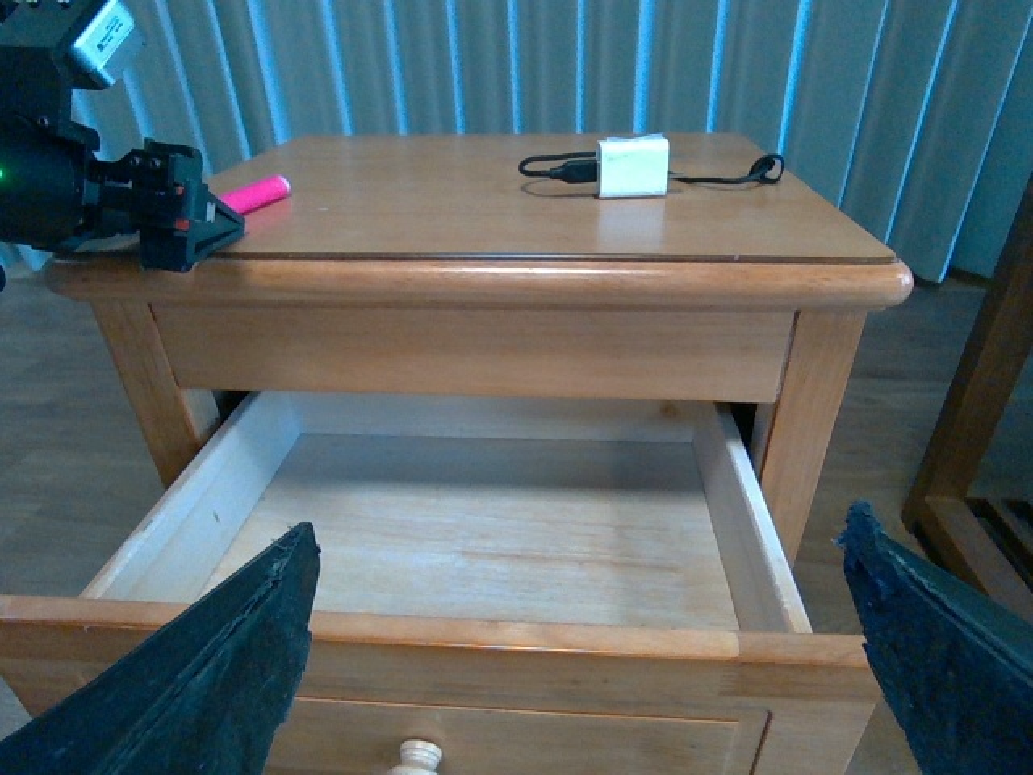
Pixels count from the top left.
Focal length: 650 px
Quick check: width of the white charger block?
Approx. 4.9 cm.
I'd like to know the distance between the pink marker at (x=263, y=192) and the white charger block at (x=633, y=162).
Approx. 26.1 cm.
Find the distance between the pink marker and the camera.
Approx. 45.4 cm.
